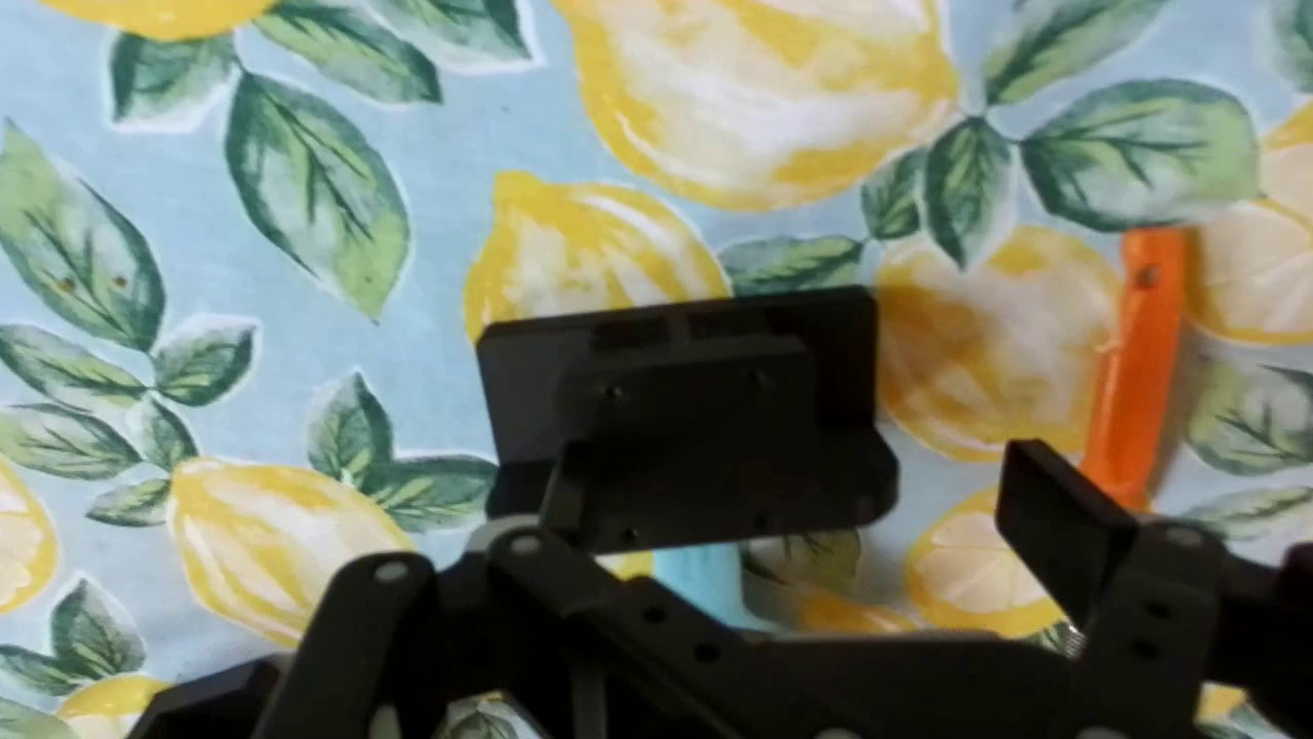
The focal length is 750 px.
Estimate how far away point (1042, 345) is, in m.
0.20
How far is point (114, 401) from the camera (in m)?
0.20
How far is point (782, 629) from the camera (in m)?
0.25
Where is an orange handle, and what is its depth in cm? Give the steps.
Position in the image: (1142, 360)
Opposite edges: (1104, 360), (1173, 372)
Size in the image = sqrt((1173 - 1104)^2 + (372 - 360)^2) = 70 px
Actual size: about 1.8 cm
Depth = focal length * actual size / size in the image = 750 * 1.8 / 70 = 19.3 cm
